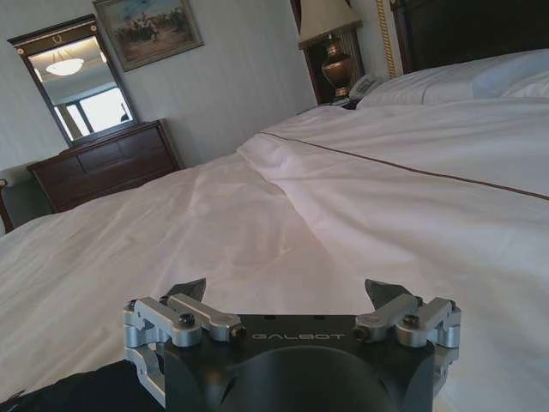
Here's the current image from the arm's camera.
How far back from the lens is the point at <31, 172>?
276.6 centimetres.
How far back from the lens is the point at <258, 242>?
60.3 centimetres.
How far back from the lens is the point at <173, 227>?
78.5 centimetres.
How far back from the lens is the point at <252, 62>?
330.3 centimetres.
